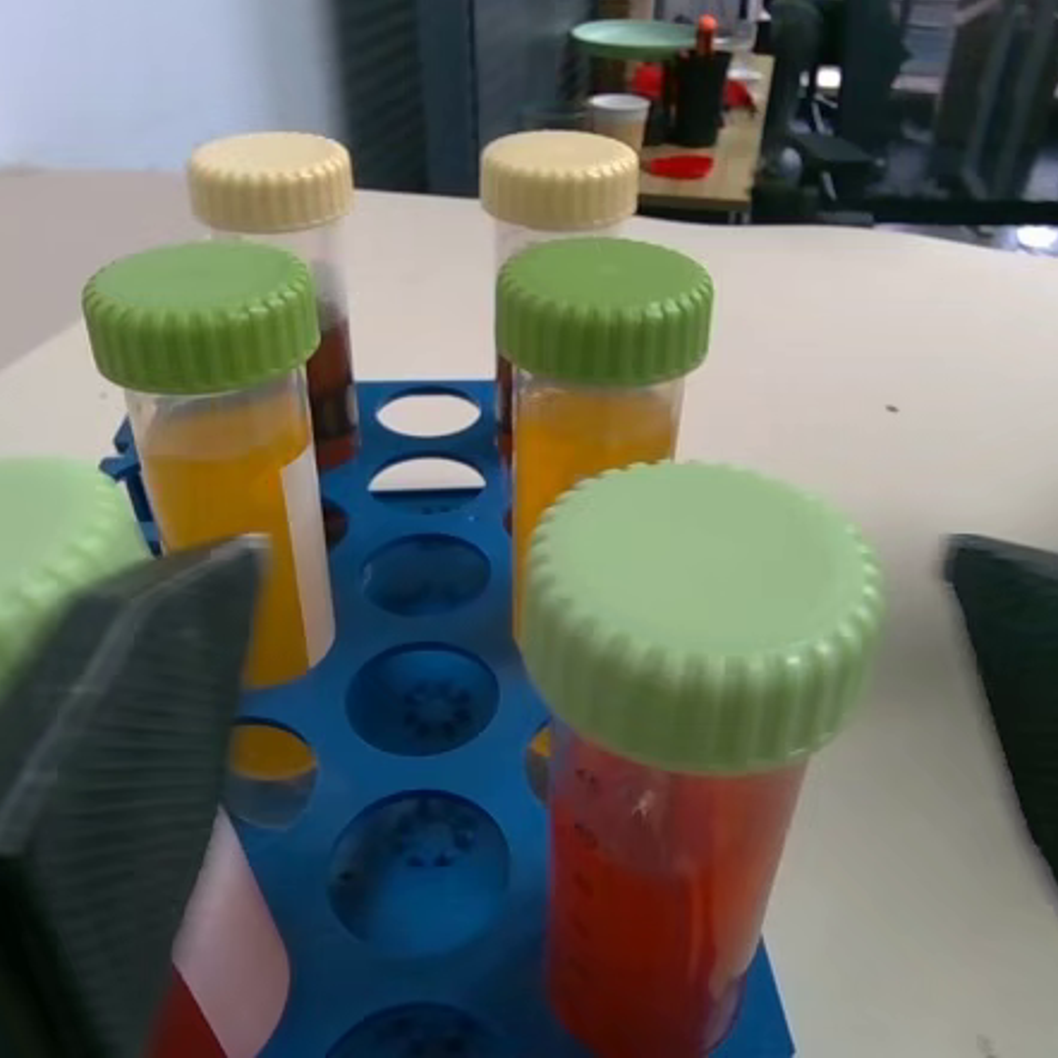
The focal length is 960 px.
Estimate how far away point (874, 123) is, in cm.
106.3
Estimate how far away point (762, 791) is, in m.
0.09
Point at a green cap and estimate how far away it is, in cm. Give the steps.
Pixel: (700, 602)
Edge pixels: (526, 602), (874, 635)
Apparent size = √((874 - 526)² + (635 - 602)²) = 350 px
True size ≈ 3.2 cm
Depth = focal length × true size / apparent size = 960 × 3.2 / 350 = 8.8 cm
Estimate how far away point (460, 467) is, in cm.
24.3
